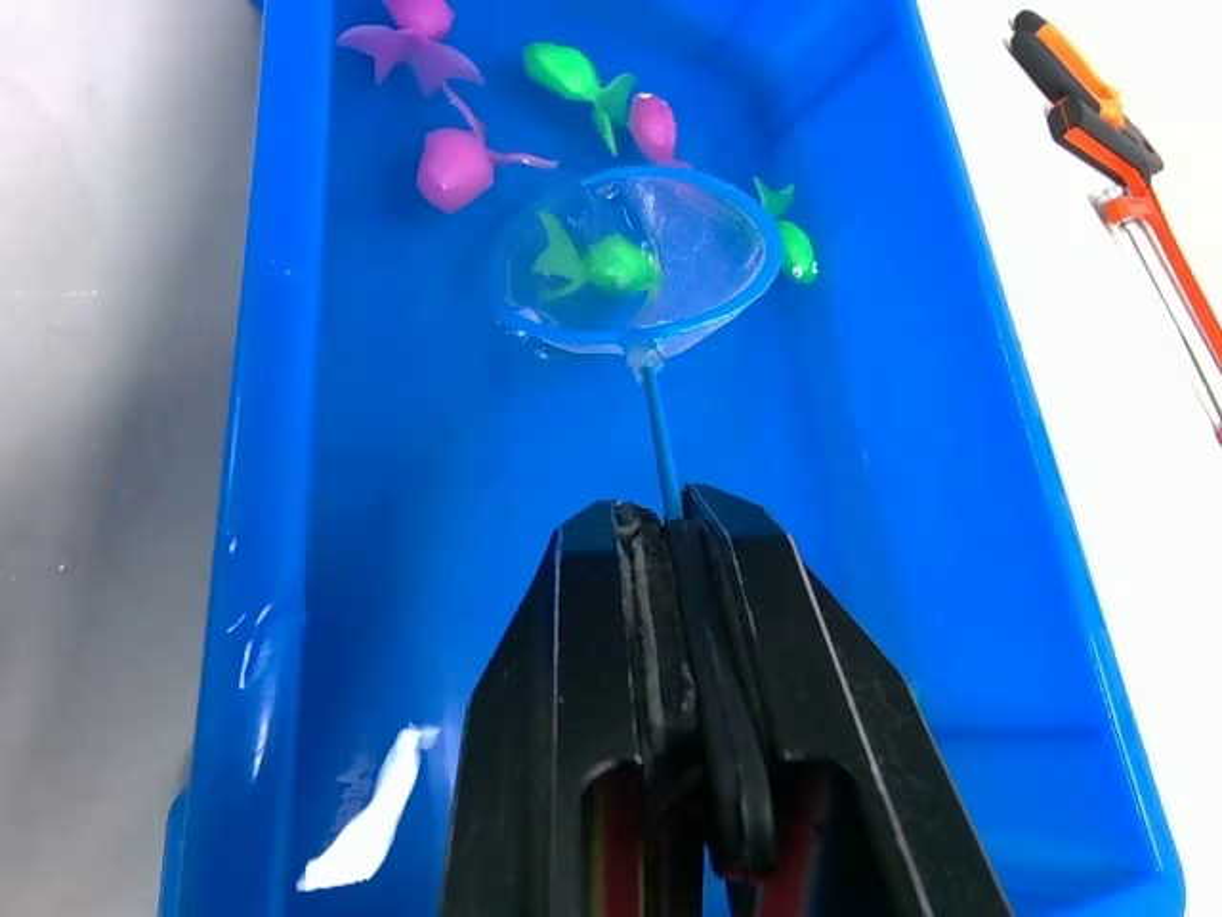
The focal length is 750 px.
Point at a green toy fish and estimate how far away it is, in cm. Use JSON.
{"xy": [617, 266], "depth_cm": 18.5}
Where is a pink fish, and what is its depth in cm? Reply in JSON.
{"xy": [652, 119], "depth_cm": 22.8}
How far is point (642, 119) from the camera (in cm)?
22.8
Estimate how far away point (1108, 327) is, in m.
0.456
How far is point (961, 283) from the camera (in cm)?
21.6
